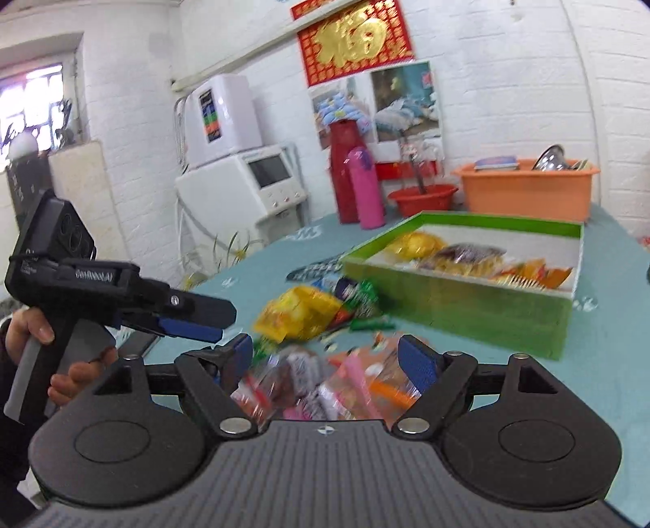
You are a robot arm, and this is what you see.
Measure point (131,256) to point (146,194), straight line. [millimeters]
248 mm
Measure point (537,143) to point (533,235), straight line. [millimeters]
425 mm
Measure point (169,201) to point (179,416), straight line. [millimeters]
1227 mm
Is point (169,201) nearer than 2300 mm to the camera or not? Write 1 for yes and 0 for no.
1
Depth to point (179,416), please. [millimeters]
55 mm
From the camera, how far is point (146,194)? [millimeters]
1005 mm
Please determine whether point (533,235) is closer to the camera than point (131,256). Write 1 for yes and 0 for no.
1
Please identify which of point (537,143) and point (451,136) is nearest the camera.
point (537,143)
